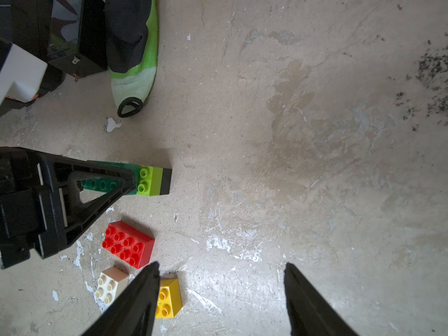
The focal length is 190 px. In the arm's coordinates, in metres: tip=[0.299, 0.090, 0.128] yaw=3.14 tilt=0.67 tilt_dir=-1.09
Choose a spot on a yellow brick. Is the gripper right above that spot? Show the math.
Yellow brick: pixel (169, 302)
Going straight down, the gripper lands at: (256, 230)
Error right in the image ~ -0.095 m
Error up in the image ~ -0.078 m
Image right, in the arm's axes = (cos(yaw), sin(yaw)) = (cos(3.14), sin(3.14)) = (-1.000, 0.002)
Image up, in the arm's axes = (-sin(yaw), cos(yaw)) = (-0.002, -1.000)
Move = error right * image right + error up * image up = -0.095 * (-1.000, 0.002) + (-0.078) * (-0.002, -1.000) = (0.095, 0.078) m
Goal = tip + move = (0.299, 0.090) + (0.095, 0.078) = (0.394, 0.168) m
Distance to move = sqrt(0.095**2 + 0.078**2) = 0.123 m
Lined up (within 0.02 m)? 0.123 >= 0.02, so no
